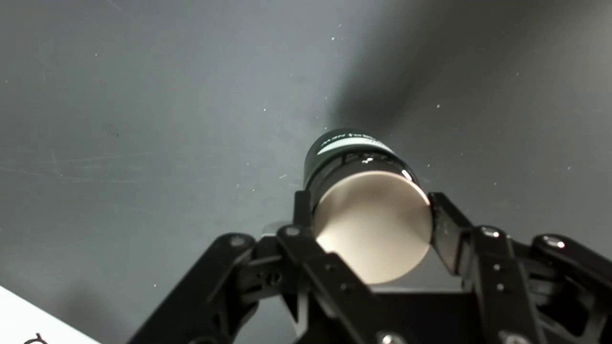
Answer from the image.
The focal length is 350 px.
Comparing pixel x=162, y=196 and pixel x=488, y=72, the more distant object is pixel x=162, y=196.
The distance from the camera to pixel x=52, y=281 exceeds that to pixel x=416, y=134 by 107 millimetres.
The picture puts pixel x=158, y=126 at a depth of 378 millimetres.
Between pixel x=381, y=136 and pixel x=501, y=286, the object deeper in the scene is pixel x=381, y=136.
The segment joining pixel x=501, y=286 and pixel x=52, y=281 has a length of 545 millimetres.
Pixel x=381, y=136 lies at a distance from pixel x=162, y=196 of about 254 millimetres.
